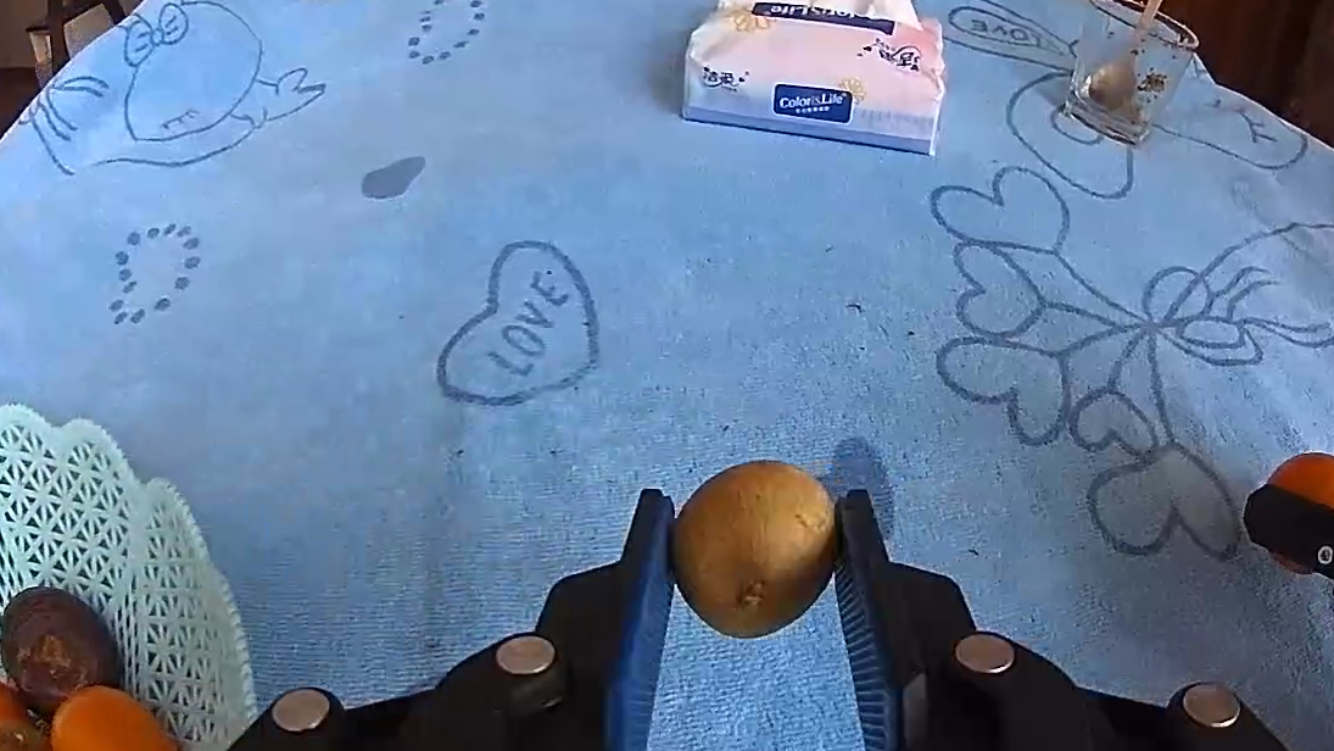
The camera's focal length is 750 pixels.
The tissue box at 766,65 is fixed in place. Closer to the camera or farther from it: which way does the small brown fruit at 759,527 have to go to reach it? -> farther
Moving the tissue box at 766,65 toward the small brown fruit at 759,527: up or down, as seen in the picture? -> down
